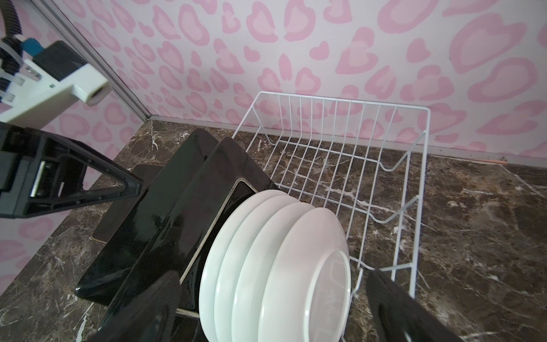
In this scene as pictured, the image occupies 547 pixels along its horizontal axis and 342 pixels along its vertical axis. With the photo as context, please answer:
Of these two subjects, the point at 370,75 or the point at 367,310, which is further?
the point at 370,75

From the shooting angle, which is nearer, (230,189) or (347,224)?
(230,189)

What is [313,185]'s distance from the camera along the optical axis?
42.4 cm

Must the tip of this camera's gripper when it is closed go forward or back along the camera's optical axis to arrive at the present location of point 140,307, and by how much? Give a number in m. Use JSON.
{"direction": "back", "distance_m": 0.026}

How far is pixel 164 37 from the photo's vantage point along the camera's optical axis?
0.450m

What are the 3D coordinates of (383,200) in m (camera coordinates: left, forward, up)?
(-0.219, 0.375, -0.052)

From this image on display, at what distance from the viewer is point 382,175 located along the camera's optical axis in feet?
1.317

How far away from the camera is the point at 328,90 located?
41.3 centimetres

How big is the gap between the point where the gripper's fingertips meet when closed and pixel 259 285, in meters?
0.102

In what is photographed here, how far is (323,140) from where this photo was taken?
48.7cm

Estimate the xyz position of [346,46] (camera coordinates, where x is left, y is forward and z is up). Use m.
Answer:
(-0.133, 0.337, 0.206)

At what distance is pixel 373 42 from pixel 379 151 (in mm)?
209

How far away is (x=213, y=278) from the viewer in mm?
194

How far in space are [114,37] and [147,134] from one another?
10.34 inches

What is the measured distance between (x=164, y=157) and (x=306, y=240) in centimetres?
53.0

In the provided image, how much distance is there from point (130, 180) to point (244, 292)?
0.516 ft

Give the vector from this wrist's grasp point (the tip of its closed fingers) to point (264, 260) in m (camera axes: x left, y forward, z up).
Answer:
(0.008, 0.097, -0.032)

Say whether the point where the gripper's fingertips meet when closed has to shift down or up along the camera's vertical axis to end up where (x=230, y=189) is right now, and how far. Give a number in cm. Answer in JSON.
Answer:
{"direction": "up", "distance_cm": 3.1}

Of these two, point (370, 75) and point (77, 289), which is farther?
point (370, 75)

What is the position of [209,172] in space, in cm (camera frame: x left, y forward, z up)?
(7.0, 21.6, 0.0)

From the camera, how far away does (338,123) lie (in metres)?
0.463

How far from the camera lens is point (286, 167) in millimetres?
462

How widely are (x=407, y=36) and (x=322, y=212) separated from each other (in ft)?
0.955

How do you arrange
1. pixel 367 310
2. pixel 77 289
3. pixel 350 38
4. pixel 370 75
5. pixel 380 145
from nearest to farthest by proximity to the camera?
pixel 77 289 → pixel 367 310 → pixel 350 38 → pixel 370 75 → pixel 380 145

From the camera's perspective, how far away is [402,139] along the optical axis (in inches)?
17.40

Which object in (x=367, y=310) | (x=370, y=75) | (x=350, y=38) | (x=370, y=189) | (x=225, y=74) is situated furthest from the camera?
(x=225, y=74)

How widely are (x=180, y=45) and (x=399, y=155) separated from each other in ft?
1.819
